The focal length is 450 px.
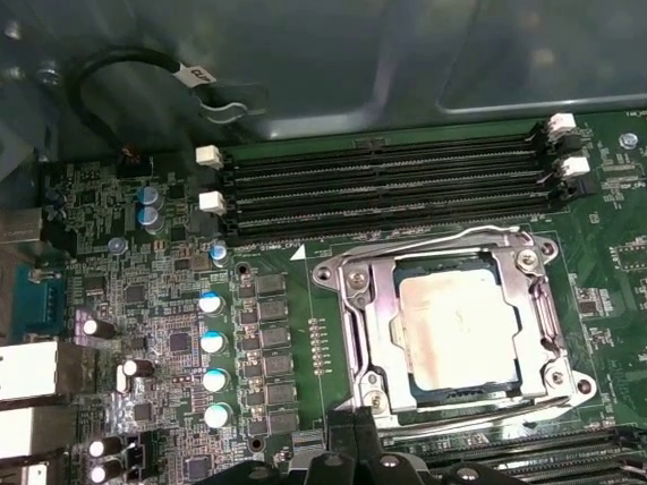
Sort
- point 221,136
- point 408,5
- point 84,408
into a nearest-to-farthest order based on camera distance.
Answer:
1. point 408,5
2. point 84,408
3. point 221,136

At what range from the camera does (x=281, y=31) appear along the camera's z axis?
0.483ft

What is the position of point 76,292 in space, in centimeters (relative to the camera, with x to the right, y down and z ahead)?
(-9.7, 2.0, 17.5)

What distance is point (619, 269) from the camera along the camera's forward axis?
187 mm

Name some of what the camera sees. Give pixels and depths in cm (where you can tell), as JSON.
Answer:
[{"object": "cpu cover", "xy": [377, 324], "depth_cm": 17.0}, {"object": "thin wire lever", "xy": [473, 231]}]

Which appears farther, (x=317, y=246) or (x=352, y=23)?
(x=317, y=246)

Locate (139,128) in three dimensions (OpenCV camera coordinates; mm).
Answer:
(-73, -45, 179)

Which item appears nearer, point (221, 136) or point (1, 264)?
point (1, 264)

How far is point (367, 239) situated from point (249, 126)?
0.070 metres

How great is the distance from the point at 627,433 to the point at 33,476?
204 mm

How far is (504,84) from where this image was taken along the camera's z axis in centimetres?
18.5

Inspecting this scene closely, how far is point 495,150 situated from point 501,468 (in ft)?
0.423

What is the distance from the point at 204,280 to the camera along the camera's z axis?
17.9 cm

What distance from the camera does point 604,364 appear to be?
174 mm

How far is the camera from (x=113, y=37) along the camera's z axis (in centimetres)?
13.8

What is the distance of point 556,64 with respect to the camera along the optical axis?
177mm

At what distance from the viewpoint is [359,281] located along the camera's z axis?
0.175 m

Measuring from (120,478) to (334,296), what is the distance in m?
0.101
